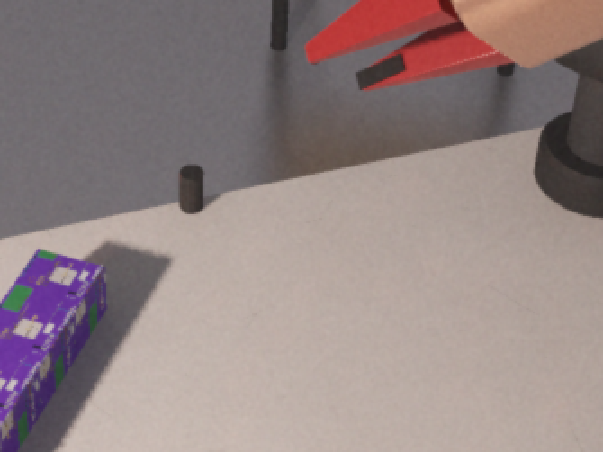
Which is further into the scene, the box at (x=8, y=375) or the cap at (x=191, y=189)? the cap
What's the depth to the spot at pixel (x=375, y=85)? around 0.886 m
Find the distance between the spot at pixel (x=501, y=13) and the camera. around 0.785 m
Quick one: depth of the spot at pixel (x=396, y=92)? around 2.757 m
Judging from the image, how far is the cap at (x=191, y=189) from the box at (x=8, y=375)? around 0.221 m
